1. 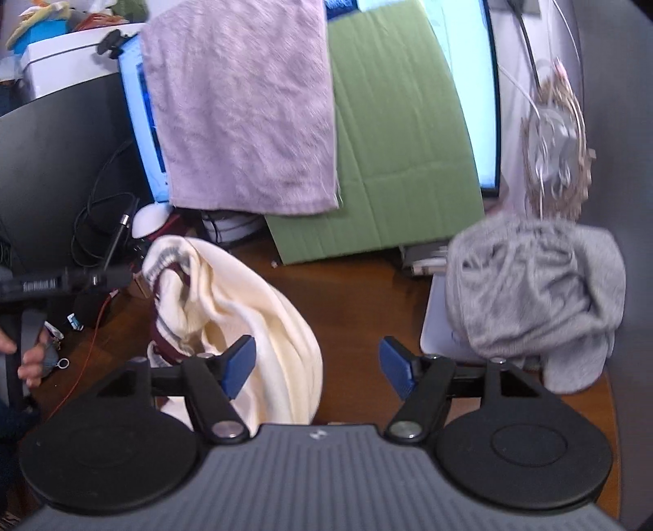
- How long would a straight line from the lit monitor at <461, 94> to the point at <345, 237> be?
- 235 millimetres
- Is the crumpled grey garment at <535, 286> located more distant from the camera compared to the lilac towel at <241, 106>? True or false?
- false
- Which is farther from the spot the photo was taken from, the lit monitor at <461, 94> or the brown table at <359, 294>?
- the brown table
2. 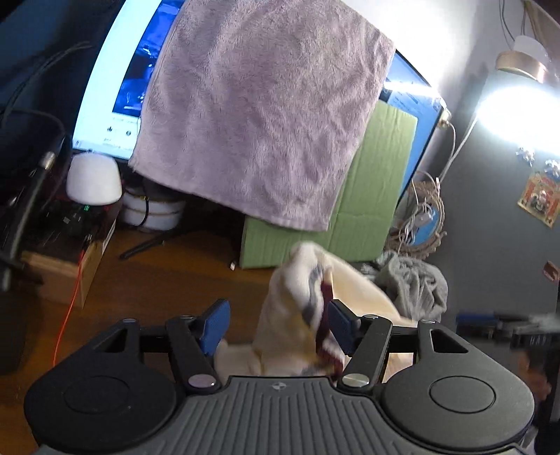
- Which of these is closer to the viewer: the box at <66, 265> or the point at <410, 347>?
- the point at <410, 347>
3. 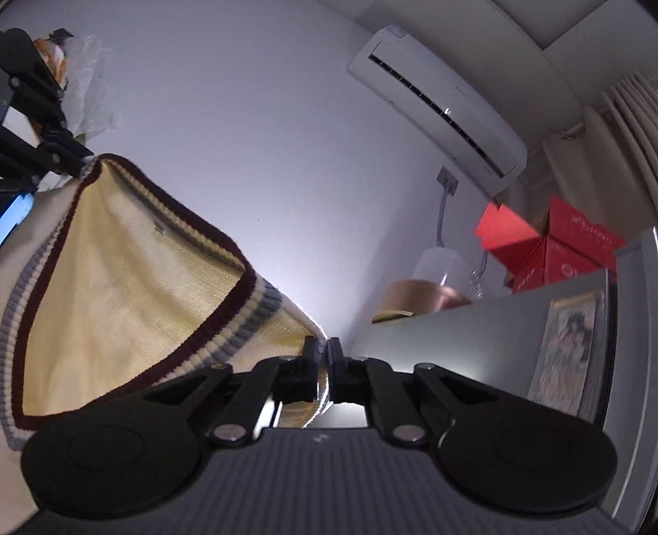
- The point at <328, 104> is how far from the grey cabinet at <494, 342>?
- 870 millimetres
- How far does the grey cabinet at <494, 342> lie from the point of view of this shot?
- 290 millimetres
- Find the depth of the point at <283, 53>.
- 891 millimetres
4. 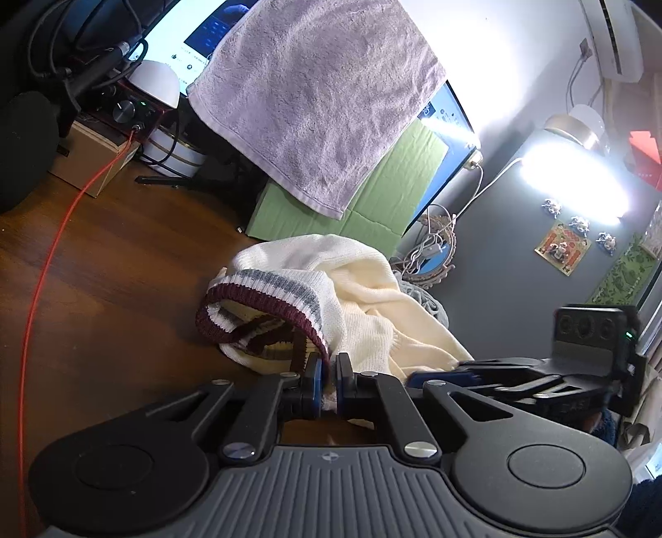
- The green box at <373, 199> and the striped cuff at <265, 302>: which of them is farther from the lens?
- the green box
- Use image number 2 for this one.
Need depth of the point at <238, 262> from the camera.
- 405 millimetres
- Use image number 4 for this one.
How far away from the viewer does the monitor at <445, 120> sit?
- 509 millimetres
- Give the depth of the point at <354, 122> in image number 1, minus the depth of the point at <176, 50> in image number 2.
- 90 millimetres
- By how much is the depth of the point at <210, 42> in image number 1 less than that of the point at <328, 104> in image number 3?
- 569 millimetres
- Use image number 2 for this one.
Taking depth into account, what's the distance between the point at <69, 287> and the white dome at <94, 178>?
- 107 millimetres
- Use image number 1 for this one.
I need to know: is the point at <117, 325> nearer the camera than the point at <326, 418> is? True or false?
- false
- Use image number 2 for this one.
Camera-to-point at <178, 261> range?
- 344 millimetres
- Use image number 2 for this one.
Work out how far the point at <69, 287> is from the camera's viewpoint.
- 183 millimetres
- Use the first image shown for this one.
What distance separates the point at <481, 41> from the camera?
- 229 millimetres
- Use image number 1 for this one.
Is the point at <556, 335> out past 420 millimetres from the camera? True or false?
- false
